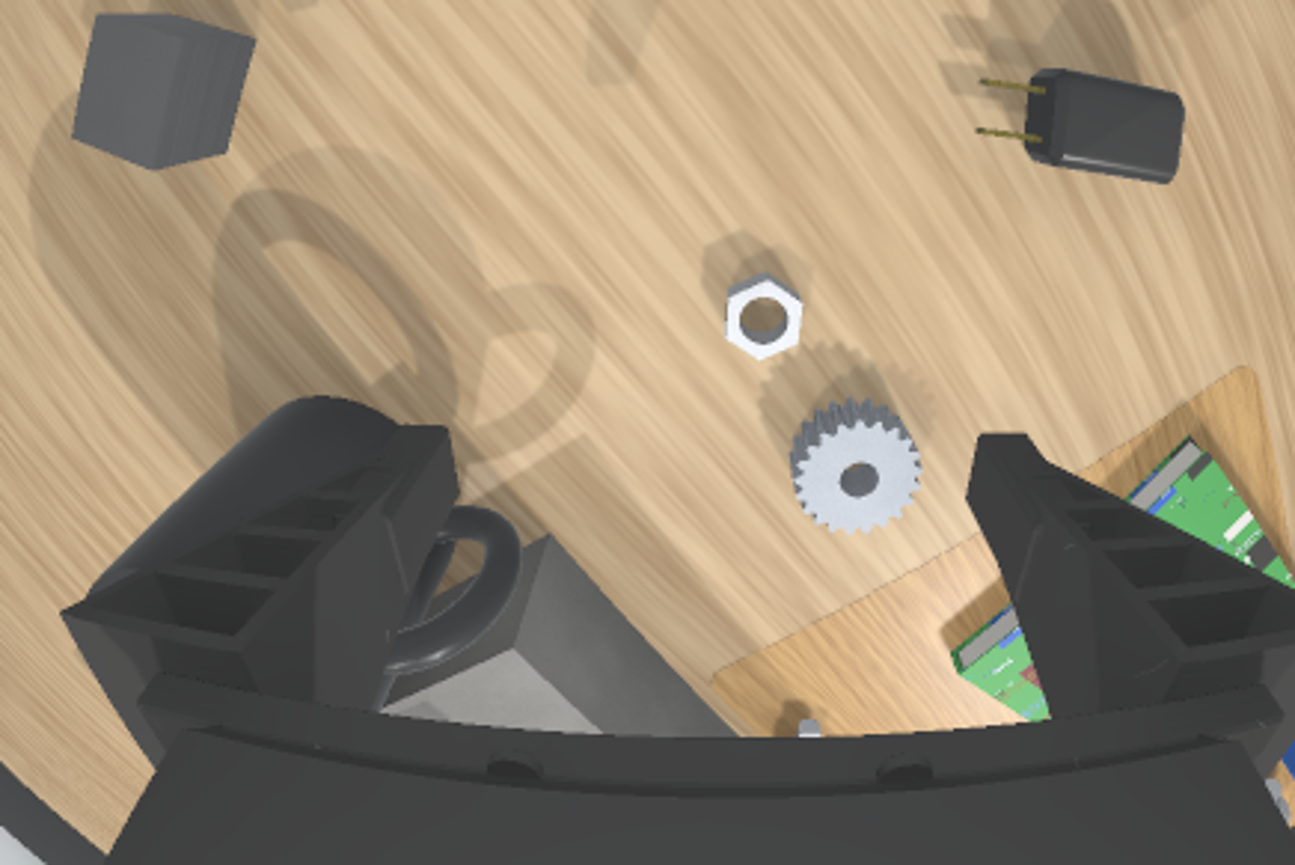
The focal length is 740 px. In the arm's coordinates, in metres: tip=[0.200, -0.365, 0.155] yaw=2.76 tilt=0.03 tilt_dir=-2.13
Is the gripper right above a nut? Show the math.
Nut: pixel (767, 337)
Going straight down, the gripper lands at: (713, 316)
Error right in the picture ≈ 0.014 m
Error up in the picture ≈ -0.004 m
Picture right, in the arm's axes = (cos(yaw), sin(yaw)) = (cos(2.76), sin(2.76)) = (-0.928, 0.372)
Picture up, in the arm's axes = (-sin(yaw), cos(yaw)) = (-0.372, -0.928)
Move = error right × picture right + error up × picture up = 0.014 × (-0.928, 0.372) + (-0.004) × (-0.372, -0.928) = (-0.012, 0.009) m
Target = tip + move = (0.200, -0.365) + (-0.012, 0.009) = (0.188, -0.356) m
Length of the move = √((-0.012)² + 0.009²) = 0.015 m
Lined up (within 0.02 m)? 0.015 < 0.02, so yes
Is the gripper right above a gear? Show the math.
Gear: pixel (859, 486)
Going straight down, the gripper lands at: (713, 316)
Error right in the picture ≈ 0.043 m
Error up in the picture ≈ -0.047 m
Picture right, in the arm's axes = (cos(yaw), sin(yaw)) = (cos(2.76), sin(2.76)) = (-0.928, 0.372)
Picture up, in the arm's axes = (-sin(yaw), cos(yaw)) = (-0.372, -0.928)
Move = error right × picture right + error up × picture up = 0.043 × (-0.928, 0.372) + (-0.047) × (-0.372, -0.928) = (-0.022, 0.060) m
Target = tip + move = (0.200, -0.365) + (-0.022, 0.060) = (0.178, -0.305) m
Length of the move = √((-0.022)² + 0.060²) = 0.064 m
Lined up (within 0.02 m)? 0.064 ≥ 0.02, so no
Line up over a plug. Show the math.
Plug: pixel (1100, 126)
Going straight down, the gripper lands at: (713, 316)
Error right in the picture ≈ 0.094 m
Error up in the picture ≈ 0.060 m
Picture right, in the arm's axes = (cos(yaw), sin(yaw)) = (cos(2.76), sin(2.76)) = (-0.928, 0.372)
Picture up, in the arm's axes = (-sin(yaw), cos(yaw)) = (-0.372, -0.928)
Move = error right × picture right + error up × picture up = 0.094 × (-0.928, 0.372) + 0.060 × (-0.372, -0.928) = (-0.110, -0.021) m
Target = tip + move = (0.200, -0.365) + (-0.110, -0.021) = (0.090, -0.386) m
Length of the move = √((-0.110)² + (-0.021)²) = 0.112 m
Lined up before the move (within 0.02 m)? 0.112 ≥ 0.02, so no
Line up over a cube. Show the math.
Cube: pixel (161, 87)
Going straight down, the gripper lands at: (713, 316)
Error right in the picture ≈ -0.140 m
Error up in the picture ≈ 0.075 m
Picture right, in the arm's axes = (cos(yaw), sin(yaw)) = (cos(2.76), sin(2.76)) = (-0.928, 0.372)
Picture up, in the arm's axes = (-sin(yaw), cos(yaw)) = (-0.372, -0.928)
Move = error right × picture right + error up × picture up = -0.140 × (-0.928, 0.372) + 0.075 × (-0.372, -0.928) = (0.102, -0.122) m
Target = tip + move = (0.200, -0.365) + (0.102, -0.122) = (0.302, -0.487) m
Length of the move = √(0.102² + (-0.122)²) = 0.159 m
Lined up before the move (within 0.02 m)? 0.159 ≥ 0.02, so no
